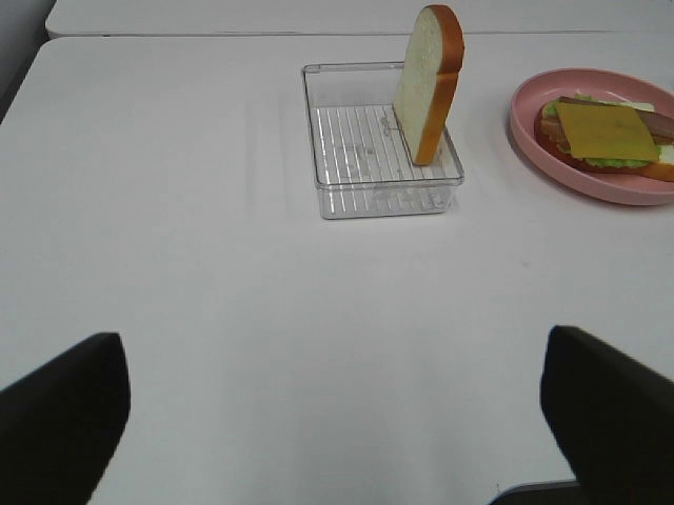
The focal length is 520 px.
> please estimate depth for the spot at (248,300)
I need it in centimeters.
Approx. 41.9 cm.
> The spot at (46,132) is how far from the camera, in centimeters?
Approx. 54.8 cm.
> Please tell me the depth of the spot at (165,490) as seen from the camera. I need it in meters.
Approx. 0.325 m.
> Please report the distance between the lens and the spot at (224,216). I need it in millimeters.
Approx. 479 mm.
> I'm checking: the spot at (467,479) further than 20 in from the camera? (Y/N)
N.
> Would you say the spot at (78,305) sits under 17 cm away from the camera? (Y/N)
N.
